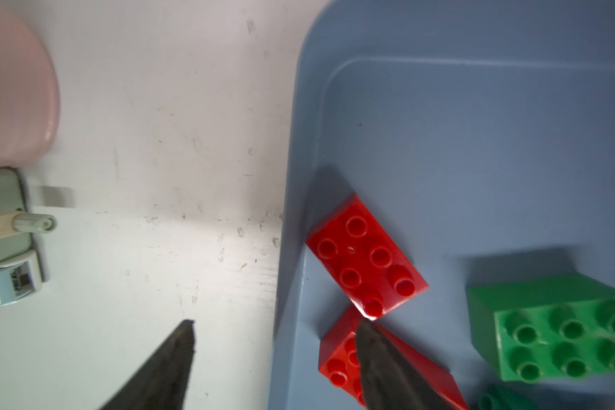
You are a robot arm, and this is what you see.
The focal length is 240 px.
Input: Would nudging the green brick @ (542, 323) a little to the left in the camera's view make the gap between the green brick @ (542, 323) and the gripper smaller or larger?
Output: smaller
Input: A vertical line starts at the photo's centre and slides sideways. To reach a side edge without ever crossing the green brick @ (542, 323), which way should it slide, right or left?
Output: left
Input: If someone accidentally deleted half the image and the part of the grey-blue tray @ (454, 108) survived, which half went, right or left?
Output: left
